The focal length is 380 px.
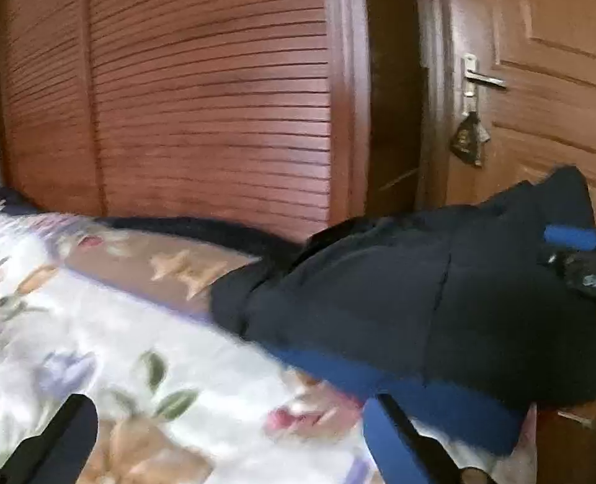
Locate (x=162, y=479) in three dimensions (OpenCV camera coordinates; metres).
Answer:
(-0.105, 0.191, 0.253)

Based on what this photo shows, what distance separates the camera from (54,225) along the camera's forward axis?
0.667 m

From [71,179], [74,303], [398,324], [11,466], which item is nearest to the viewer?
[11,466]

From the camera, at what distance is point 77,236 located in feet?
2.063

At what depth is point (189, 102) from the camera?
2.347ft

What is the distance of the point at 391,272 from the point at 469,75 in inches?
33.59

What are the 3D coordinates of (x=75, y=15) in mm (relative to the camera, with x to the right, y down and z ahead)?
(-553, -651, 786)

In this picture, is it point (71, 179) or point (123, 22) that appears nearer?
point (123, 22)

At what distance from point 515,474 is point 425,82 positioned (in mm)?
965

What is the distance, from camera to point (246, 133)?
68.2 cm

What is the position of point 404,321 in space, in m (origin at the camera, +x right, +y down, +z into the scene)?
(0.087, 0.061, 0.297)

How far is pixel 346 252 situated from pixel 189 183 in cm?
52.8

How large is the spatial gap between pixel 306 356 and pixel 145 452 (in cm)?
17.1

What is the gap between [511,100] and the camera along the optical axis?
860mm

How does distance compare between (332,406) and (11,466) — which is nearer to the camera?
(11,466)

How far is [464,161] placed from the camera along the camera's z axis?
38.70 inches

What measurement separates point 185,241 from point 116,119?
44.8 cm

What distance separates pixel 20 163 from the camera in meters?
1.166

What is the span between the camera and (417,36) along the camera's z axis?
843 mm

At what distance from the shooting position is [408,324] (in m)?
0.295

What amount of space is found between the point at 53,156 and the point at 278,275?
41.27 inches

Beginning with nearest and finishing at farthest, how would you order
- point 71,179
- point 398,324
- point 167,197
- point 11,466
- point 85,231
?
point 11,466 < point 398,324 < point 85,231 < point 167,197 < point 71,179

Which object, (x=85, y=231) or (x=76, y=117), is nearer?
(x=85, y=231)
